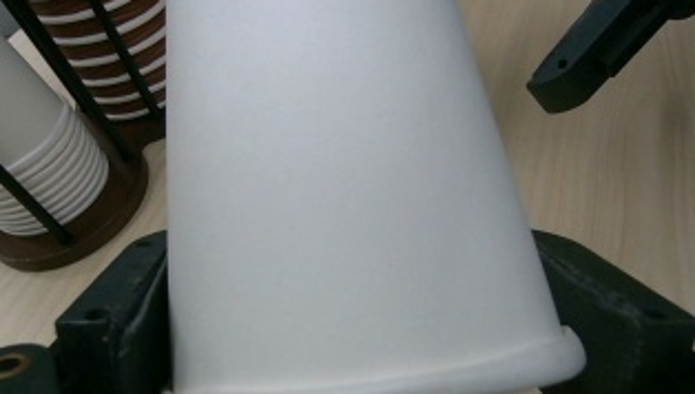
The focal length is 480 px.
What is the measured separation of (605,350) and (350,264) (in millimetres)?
39

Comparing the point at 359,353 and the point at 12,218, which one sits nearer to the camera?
the point at 359,353

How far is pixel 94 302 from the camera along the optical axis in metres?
0.067

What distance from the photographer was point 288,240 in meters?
0.066

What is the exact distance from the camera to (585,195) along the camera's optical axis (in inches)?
9.69

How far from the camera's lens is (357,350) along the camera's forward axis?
6.2cm

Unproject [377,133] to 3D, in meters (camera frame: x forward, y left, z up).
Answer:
(0.070, -0.004, 0.009)

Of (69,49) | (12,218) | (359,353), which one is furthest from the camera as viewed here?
(69,49)

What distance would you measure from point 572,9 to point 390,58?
1.073ft

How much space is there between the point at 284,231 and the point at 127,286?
27mm

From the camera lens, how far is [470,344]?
0.064 m

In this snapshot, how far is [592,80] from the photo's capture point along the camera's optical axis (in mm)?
167

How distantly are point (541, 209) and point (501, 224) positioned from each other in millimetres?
186

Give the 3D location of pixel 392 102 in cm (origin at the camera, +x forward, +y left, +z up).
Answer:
(7.2, -0.6, 1.4)

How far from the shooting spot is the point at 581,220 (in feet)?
0.780

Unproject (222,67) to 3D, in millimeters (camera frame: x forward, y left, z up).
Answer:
(73, 19, 20)

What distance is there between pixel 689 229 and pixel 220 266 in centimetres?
23.5

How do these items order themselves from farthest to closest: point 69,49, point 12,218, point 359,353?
point 69,49 > point 12,218 > point 359,353

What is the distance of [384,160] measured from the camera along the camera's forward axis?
6.9 cm

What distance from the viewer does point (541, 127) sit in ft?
0.919

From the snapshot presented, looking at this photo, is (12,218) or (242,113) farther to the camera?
(12,218)

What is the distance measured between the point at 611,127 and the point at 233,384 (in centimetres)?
27.1

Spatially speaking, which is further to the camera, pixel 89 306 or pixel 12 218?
pixel 12 218
